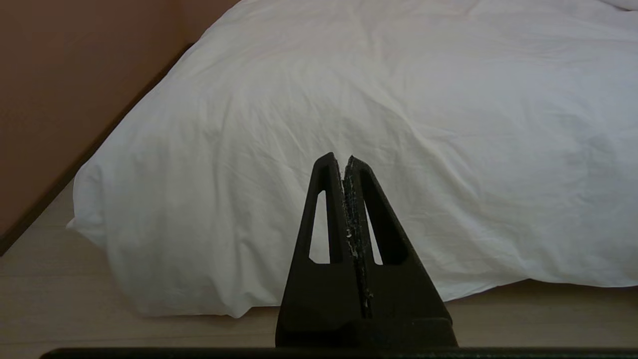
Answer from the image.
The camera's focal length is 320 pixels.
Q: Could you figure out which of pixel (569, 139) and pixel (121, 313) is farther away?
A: Pixel (121, 313) is further away.
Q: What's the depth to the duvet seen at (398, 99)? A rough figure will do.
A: 517 mm, roughly.
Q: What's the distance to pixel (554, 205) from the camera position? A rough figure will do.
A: Around 536 mm.
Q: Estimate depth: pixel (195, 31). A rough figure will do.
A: Depth: 2523 mm.
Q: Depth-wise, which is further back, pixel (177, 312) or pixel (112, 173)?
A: Probably pixel (177, 312).
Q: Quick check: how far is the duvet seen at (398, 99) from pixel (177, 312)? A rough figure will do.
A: ~642 mm
